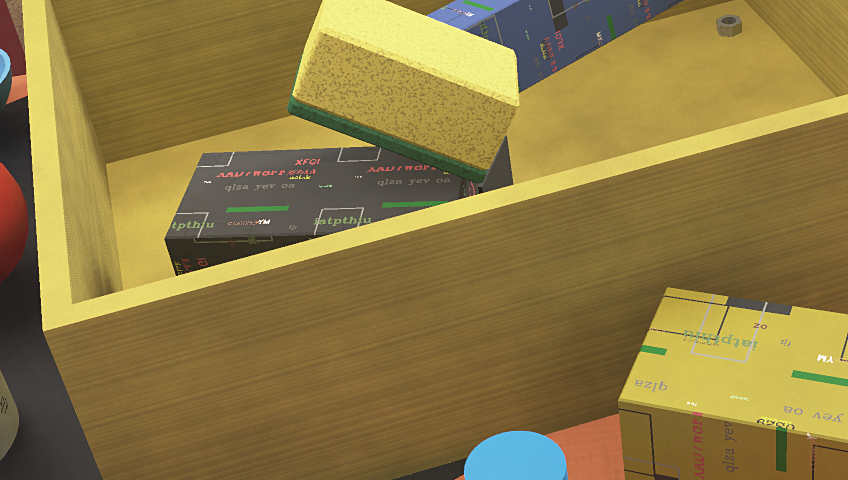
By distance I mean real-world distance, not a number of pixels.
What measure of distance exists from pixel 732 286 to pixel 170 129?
0.36 m

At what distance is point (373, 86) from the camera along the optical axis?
590 millimetres

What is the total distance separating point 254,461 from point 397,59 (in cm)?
16.9

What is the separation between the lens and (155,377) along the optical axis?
538mm

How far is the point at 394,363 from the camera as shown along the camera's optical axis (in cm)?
56.2

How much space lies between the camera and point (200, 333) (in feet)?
1.74

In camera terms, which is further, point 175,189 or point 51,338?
point 175,189

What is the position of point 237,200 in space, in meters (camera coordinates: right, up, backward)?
(-0.081, 0.017, -0.633)

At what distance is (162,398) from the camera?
1.785 feet

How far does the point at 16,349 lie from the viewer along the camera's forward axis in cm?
70.0

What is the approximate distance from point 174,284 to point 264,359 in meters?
0.05

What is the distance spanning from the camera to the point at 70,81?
74.1cm

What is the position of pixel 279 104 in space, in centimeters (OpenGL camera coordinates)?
(-8.1, 7.6, -81.9)

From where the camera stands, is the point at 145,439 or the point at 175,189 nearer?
the point at 145,439

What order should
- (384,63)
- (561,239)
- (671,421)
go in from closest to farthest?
(671,421) → (561,239) → (384,63)

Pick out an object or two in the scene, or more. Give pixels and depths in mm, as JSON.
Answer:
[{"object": "sponge", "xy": [407, 85], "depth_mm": 589}]

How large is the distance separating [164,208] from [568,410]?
0.898 ft

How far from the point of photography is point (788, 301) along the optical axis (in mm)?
596
